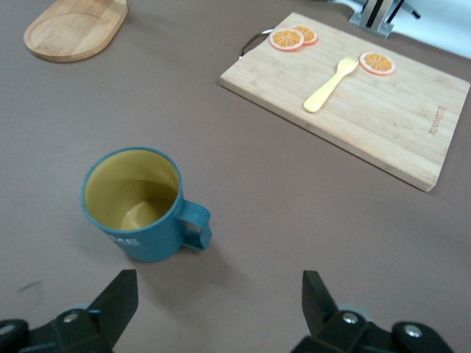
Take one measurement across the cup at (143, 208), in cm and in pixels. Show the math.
True span ≈ 11.7 cm
Edges: (105, 155), (175, 252)
Span in the image = √((175 − 105)² + (252 − 155)²) = 120 px
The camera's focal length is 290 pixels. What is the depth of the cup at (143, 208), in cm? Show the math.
Depth = focal length × true span / span in the image = 290 × 11.7 / 120 = 28.3 cm
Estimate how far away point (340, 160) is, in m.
0.382
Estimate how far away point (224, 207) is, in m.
0.337
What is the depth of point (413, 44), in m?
0.531
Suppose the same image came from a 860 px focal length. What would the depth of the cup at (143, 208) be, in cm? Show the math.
Depth = focal length × true span / span in the image = 860 × 11.7 / 120 = 83.8 cm
